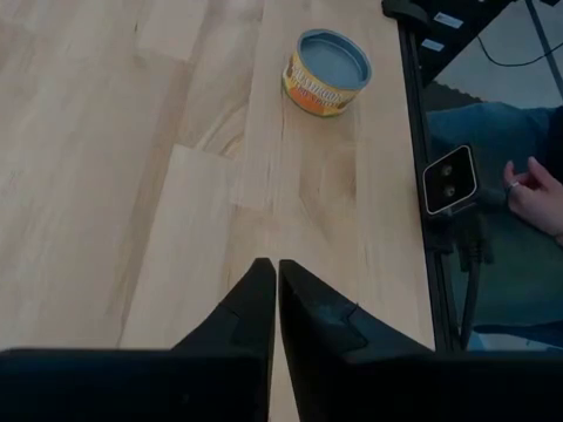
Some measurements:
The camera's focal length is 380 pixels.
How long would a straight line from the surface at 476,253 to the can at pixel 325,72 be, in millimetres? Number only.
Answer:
172
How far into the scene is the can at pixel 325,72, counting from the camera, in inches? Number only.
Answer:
11.9
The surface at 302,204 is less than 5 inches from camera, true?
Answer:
No.
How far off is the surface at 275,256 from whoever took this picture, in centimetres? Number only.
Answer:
25.0
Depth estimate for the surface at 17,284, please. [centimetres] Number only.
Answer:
18.5
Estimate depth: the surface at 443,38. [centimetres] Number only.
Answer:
66.1
